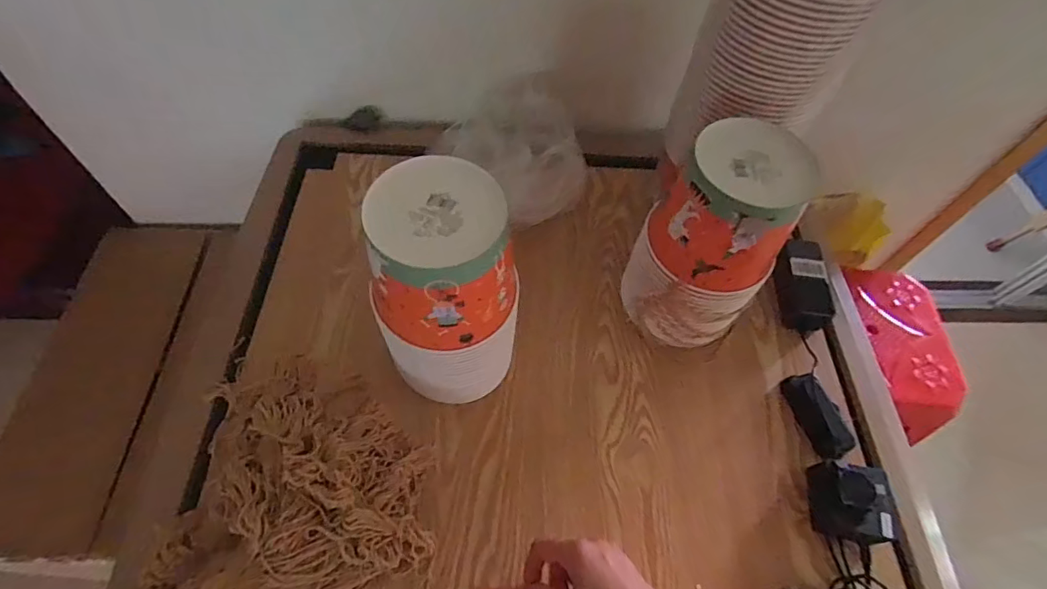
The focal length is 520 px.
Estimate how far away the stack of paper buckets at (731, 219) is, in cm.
64.4
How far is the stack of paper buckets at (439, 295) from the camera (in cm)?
58.2
